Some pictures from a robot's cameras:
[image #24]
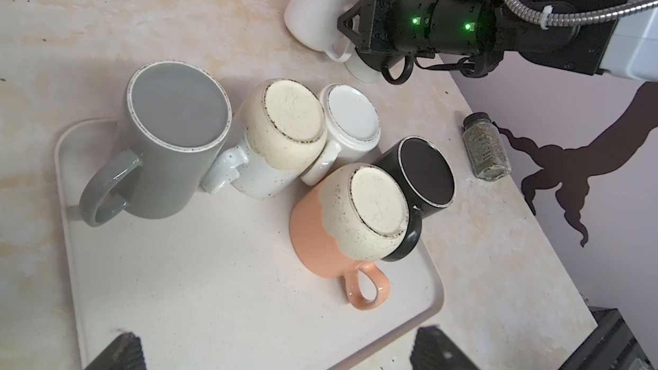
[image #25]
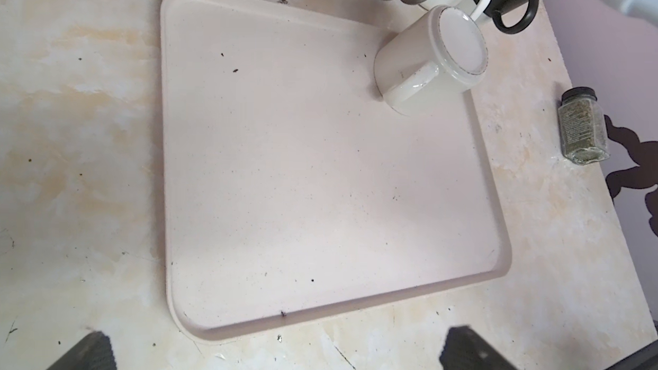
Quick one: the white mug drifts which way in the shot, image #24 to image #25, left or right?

right

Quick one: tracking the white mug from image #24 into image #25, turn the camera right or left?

right

